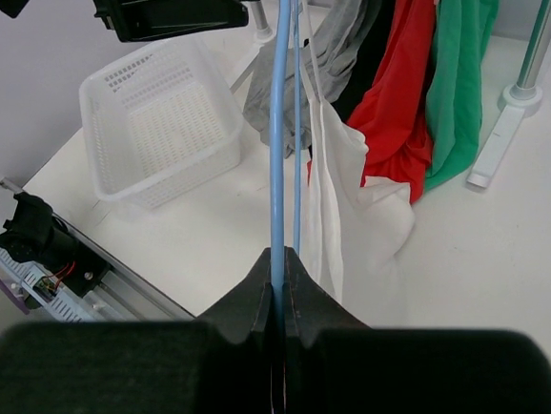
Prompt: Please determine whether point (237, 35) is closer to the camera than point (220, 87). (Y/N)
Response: N

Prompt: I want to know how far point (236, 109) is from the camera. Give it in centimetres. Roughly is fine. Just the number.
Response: 60

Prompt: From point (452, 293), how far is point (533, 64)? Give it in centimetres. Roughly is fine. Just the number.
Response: 35

